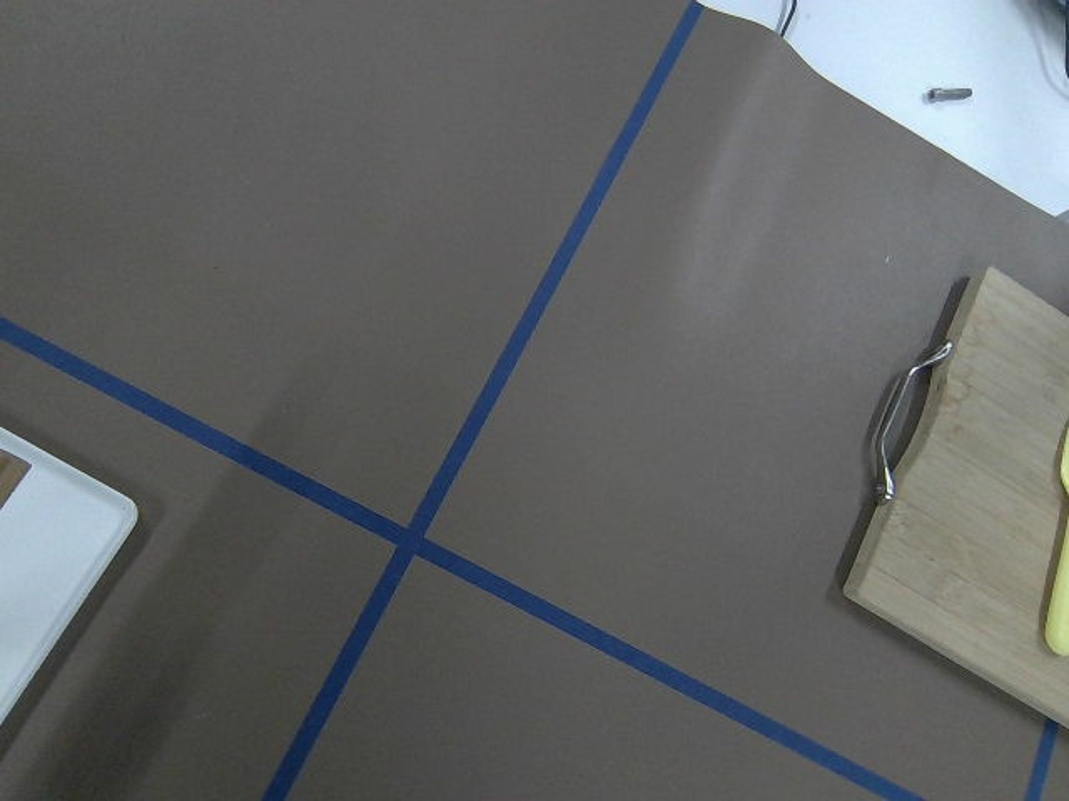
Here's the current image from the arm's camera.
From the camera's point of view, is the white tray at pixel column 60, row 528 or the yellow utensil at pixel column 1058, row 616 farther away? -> The yellow utensil.
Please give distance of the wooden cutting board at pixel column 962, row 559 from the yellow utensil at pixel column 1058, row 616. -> 7 cm.
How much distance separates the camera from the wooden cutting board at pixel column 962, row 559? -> 46 cm.
